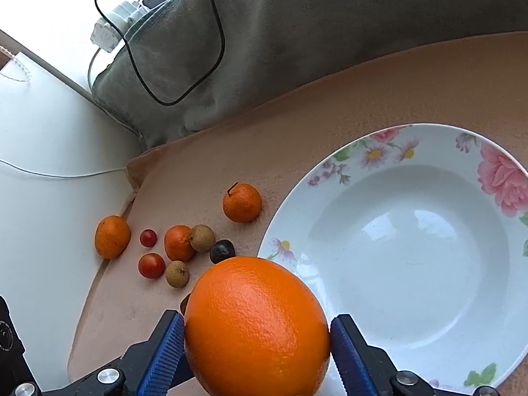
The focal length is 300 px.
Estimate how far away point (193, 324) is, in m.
0.11
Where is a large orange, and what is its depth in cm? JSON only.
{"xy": [256, 328], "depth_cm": 10.3}
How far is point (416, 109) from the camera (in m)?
0.20
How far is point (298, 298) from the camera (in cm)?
11.5
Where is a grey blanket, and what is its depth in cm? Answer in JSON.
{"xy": [307, 8], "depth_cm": 20.7}
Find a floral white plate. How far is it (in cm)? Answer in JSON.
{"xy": [420, 232], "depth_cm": 16.1}
